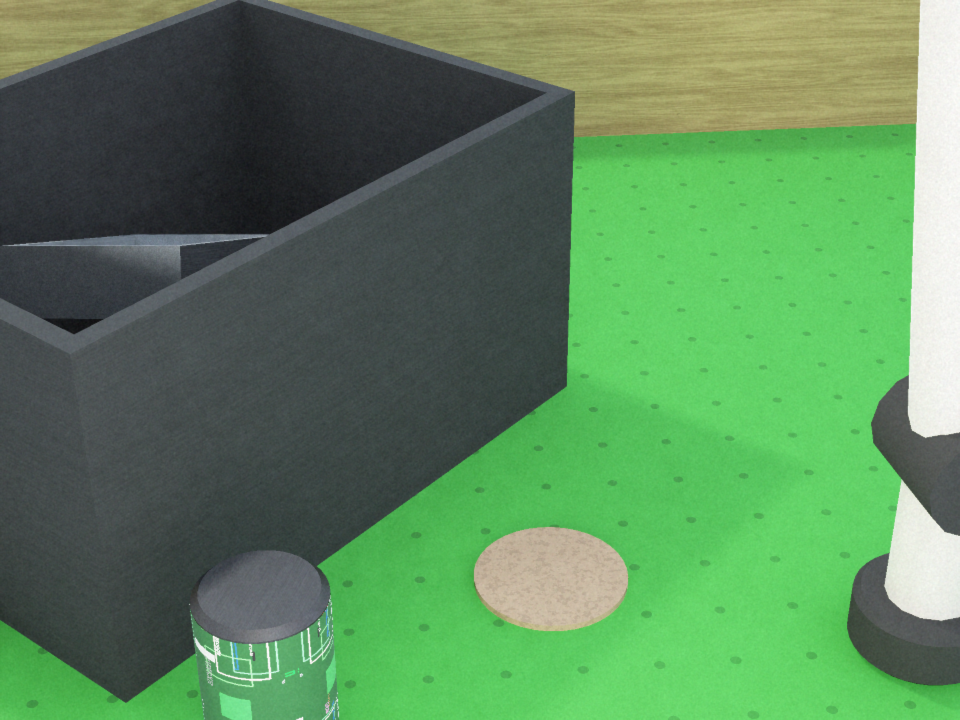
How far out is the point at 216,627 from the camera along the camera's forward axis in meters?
0.751

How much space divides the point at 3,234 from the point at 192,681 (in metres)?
0.352

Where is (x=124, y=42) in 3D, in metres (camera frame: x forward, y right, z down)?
(1.103, -0.239, -0.213)

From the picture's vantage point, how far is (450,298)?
996 millimetres

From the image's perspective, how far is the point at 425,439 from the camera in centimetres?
102.5

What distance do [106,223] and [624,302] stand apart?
38.7cm

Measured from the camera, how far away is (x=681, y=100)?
4.895 feet

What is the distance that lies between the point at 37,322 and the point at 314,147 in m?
0.432

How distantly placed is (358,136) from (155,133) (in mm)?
142

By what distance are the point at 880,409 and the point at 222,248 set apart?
1.331ft

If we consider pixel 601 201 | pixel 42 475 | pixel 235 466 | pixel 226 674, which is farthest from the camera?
pixel 601 201

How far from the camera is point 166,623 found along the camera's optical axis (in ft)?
2.903

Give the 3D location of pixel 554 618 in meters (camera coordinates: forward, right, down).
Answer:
(0.931, 0.042, 0.147)

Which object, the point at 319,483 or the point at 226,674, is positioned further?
the point at 319,483

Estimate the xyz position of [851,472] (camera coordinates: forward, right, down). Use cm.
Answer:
(105.7, 23.9, 7.2)

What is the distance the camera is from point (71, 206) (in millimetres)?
1114

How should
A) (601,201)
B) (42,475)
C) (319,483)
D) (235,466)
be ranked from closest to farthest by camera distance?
(42,475), (235,466), (319,483), (601,201)

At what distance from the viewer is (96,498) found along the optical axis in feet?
2.658

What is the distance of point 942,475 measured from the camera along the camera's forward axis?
813 millimetres

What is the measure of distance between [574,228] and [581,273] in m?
0.076

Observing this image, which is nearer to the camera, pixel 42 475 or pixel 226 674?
pixel 226 674

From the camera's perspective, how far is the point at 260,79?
119.5 centimetres
